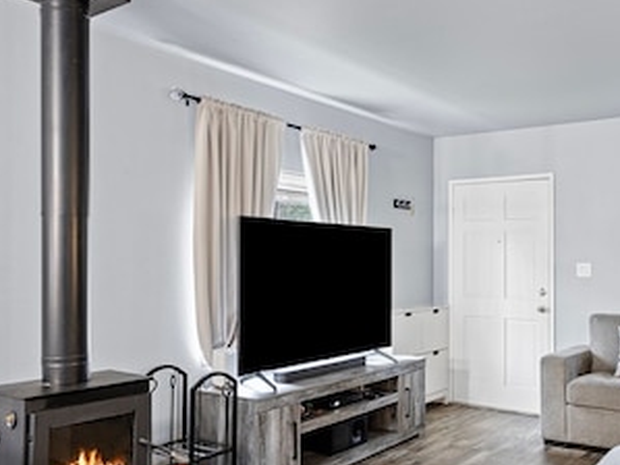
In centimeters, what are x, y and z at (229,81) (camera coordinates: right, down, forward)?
(-48, -93, 423)

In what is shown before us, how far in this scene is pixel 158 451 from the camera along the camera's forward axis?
350cm

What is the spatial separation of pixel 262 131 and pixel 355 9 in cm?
135

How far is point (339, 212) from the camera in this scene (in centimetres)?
488

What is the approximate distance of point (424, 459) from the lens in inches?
166

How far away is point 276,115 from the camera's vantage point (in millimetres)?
4555

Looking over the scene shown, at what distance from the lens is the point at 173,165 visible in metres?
3.87

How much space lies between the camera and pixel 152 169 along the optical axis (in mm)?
3768

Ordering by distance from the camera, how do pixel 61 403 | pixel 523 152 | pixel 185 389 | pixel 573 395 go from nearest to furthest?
pixel 61 403, pixel 185 389, pixel 573 395, pixel 523 152

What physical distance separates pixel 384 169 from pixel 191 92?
2.07 metres

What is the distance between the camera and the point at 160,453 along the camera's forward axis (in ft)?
11.6

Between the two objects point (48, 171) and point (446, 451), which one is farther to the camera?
point (446, 451)

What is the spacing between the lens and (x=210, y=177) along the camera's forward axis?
397 cm

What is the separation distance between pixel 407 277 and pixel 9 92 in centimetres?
357

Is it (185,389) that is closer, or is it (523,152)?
(185,389)

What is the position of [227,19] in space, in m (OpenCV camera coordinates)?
(-0.39, -1.03, 3.33)

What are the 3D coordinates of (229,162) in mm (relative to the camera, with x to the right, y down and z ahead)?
(-471, -413, 4090)

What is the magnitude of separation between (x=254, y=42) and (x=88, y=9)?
977 millimetres

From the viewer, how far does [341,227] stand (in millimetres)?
4441

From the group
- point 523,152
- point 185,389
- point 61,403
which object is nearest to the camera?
point 61,403

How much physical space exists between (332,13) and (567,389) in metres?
2.98

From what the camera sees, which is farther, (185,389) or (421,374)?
(421,374)

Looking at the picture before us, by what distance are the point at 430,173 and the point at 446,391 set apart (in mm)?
2031
